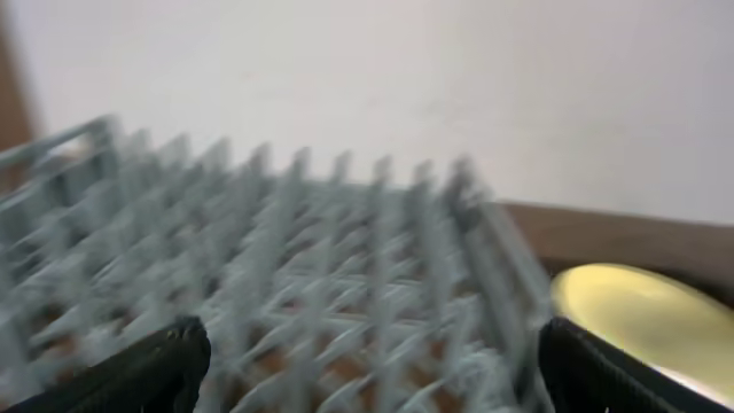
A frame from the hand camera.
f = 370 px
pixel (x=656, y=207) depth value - 635 mm.
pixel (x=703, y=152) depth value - 591 mm.
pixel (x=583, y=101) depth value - 561 mm.
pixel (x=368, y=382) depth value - 281 mm.
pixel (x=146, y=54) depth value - 545 mm.
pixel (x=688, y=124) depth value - 573 mm.
